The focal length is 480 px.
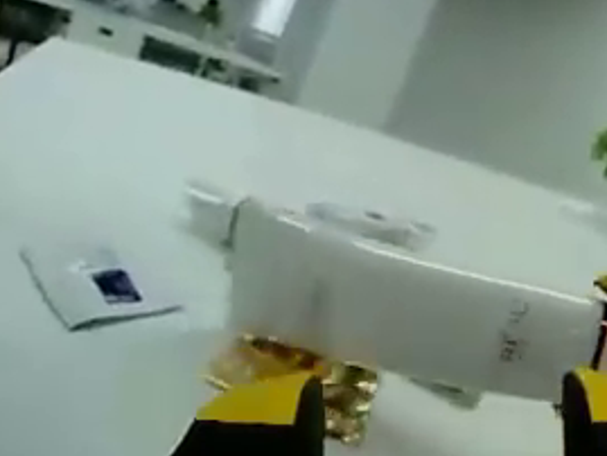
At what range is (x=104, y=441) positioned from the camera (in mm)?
134

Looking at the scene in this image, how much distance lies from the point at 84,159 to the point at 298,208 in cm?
19.2

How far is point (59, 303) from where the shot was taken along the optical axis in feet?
0.617

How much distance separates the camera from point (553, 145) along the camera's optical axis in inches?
106.48

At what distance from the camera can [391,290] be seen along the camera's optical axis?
0.538 ft

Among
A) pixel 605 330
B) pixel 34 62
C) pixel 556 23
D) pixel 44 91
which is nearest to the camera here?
pixel 605 330

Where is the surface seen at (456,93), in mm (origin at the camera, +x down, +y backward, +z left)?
(-1052, -3506, -1187)

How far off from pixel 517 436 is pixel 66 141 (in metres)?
0.382

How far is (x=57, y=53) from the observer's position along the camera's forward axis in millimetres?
703

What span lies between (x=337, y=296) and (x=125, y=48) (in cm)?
232.4

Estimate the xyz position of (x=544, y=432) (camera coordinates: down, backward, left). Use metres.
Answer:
(0.106, -0.200, -0.111)

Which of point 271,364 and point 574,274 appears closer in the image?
point 271,364

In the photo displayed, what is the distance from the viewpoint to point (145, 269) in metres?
0.243

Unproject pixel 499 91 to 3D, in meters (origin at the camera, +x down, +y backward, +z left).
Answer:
(-0.982, -3.138, -1.399)

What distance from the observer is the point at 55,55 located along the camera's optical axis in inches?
26.89

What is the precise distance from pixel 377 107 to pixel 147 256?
2.972 metres

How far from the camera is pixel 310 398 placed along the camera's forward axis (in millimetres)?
107

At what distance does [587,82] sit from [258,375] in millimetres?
3071

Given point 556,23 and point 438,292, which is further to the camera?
point 556,23

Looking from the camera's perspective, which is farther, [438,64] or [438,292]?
[438,64]

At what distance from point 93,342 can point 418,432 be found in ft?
0.448

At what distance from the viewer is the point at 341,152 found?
2.595 feet

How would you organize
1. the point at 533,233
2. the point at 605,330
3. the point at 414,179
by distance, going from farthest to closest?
the point at 414,179 → the point at 533,233 → the point at 605,330
